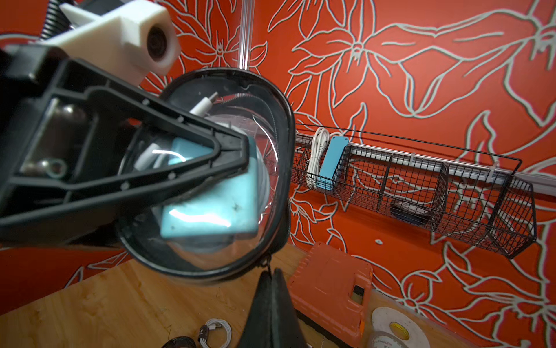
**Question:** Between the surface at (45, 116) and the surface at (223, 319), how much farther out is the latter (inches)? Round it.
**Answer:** About 15 inches.

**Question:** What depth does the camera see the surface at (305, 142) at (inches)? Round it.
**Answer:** About 27 inches.

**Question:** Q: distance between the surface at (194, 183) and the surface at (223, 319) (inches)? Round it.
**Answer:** About 20 inches.

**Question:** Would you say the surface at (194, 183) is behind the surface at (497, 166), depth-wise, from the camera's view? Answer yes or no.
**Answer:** No.

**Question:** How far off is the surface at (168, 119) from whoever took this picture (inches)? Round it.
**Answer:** About 4 inches.

